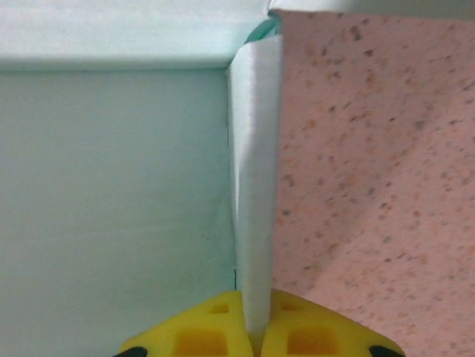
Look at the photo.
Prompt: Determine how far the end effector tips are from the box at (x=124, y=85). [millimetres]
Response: 69 millimeters

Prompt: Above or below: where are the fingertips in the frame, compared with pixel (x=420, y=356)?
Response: above

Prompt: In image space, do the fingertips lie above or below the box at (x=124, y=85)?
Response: below

